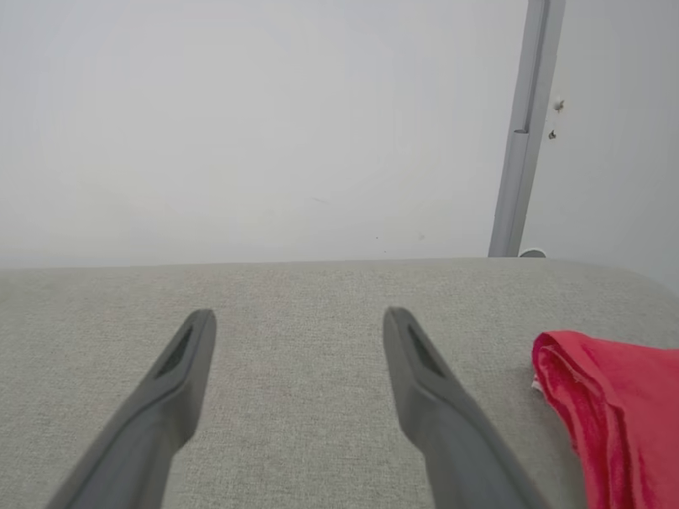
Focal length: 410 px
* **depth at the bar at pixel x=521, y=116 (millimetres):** 598
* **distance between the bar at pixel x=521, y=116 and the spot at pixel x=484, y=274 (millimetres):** 285
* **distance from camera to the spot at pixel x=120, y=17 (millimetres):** 487
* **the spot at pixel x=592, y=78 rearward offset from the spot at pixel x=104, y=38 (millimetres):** 91
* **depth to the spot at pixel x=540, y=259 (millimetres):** 476
